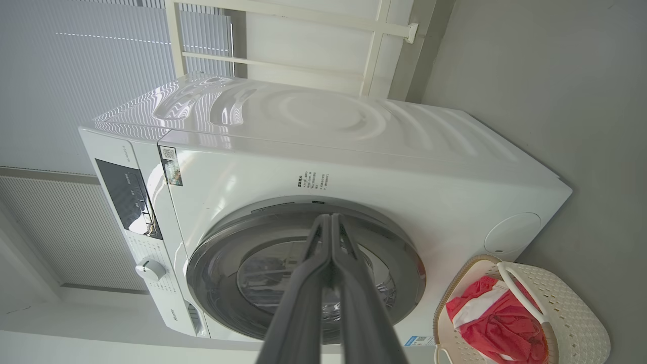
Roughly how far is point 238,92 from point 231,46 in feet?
2.389

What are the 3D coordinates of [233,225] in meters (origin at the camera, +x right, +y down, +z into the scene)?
(-0.143, 0.040, 0.401)

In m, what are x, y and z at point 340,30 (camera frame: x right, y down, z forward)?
(0.086, -0.771, 1.106)

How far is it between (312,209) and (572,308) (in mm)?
424

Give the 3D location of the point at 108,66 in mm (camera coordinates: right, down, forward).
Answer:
(-979, -618, 1100)

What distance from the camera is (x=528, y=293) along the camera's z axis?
1.224ft

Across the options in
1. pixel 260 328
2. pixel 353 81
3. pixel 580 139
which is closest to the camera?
pixel 580 139

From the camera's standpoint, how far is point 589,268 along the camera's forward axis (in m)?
0.401

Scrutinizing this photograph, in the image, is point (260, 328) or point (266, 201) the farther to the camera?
point (260, 328)

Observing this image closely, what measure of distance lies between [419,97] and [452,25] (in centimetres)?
28.2

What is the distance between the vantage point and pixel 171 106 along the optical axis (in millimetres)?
486

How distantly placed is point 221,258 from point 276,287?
17.1cm

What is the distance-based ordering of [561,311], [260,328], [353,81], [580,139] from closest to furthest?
[561,311] → [580,139] → [260,328] → [353,81]

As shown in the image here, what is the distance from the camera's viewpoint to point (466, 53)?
0.807 meters

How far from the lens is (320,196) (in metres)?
0.409

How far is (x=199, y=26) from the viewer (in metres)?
1.076

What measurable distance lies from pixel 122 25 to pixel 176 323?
1.255 meters

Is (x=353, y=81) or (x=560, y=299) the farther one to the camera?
(x=353, y=81)

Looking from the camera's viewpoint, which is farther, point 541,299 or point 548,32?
point 548,32

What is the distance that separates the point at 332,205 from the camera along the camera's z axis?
398 mm

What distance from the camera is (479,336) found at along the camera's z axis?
44.2 cm

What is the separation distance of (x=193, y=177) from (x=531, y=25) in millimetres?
813

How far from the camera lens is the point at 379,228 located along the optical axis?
1.304 ft
